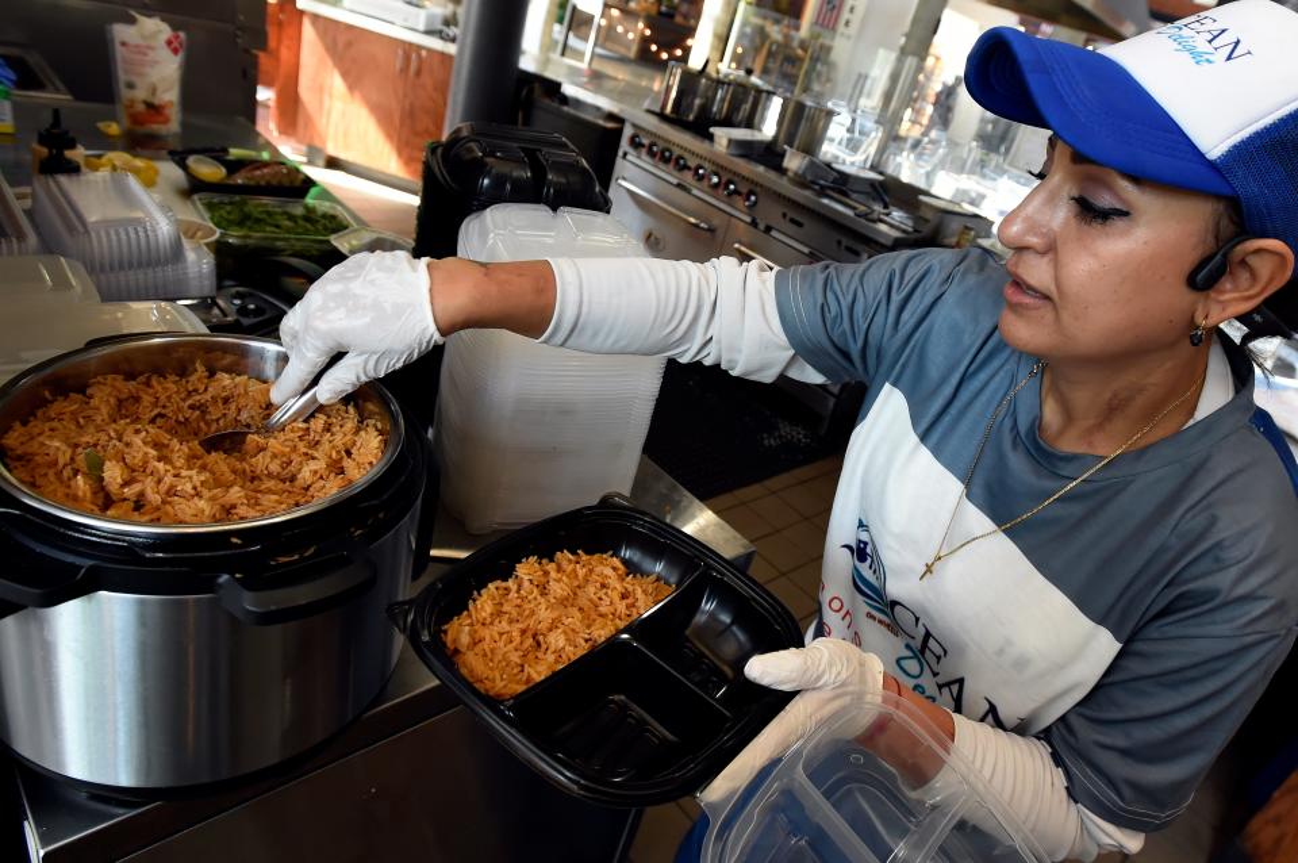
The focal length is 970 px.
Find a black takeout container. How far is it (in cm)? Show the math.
Location: (636, 672)
Edge pixels: (392, 612), (790, 697)
Apparent size = sqrt((790 - 392)^2 + (697 - 612)^2) = 407 px
True size: about 24.1 cm
Distance from the camera = focal length * true size / apparent size = 970 * 24.1 / 407 = 57.4 cm
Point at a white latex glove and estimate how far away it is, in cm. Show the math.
Location: (811, 705)
Edge pixels: (699, 800), (859, 648)
Apparent size = sqrt((859 - 699)^2 + (800 - 648)^2) = 221 px
True size: about 12.4 cm
Distance from the camera = focal length * true size / apparent size = 970 * 12.4 / 221 = 54.4 cm
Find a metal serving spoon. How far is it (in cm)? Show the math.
Location: (273, 422)
Edge pixels: (204, 451), (342, 355)
Apparent size = sqrt((342 - 204)^2 + (451 - 355)^2) = 168 px
True size: about 10.2 cm
Distance from the camera = focal length * true size / apparent size = 970 * 10.2 / 168 = 58.9 cm
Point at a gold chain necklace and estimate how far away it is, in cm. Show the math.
Location: (1047, 501)
Edge pixels: (920, 574), (1201, 379)
Apparent size = sqrt((1201 - 920)^2 + (574 - 379)^2) = 342 px
True size: about 23.4 cm
Distance from the camera = focal length * true size / apparent size = 970 * 23.4 / 342 = 66.4 cm
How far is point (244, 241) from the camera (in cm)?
91.6
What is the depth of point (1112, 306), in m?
0.528
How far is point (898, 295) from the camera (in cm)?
68.5
